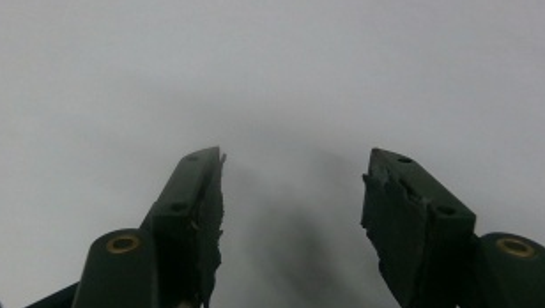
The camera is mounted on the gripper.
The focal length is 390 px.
Less than 300 mm from the camera: is that where pixel (248, 234) is? (Y/N)
Y.
Pixel (529, 27) is how far from pixel (492, 45)? Use millimeters.
22 mm.
distance camera pixel (492, 45)
Use millimeters.
168 mm.
How far off is pixel (425, 259) from pixel (82, 202)? Use millimeters.
111 mm.
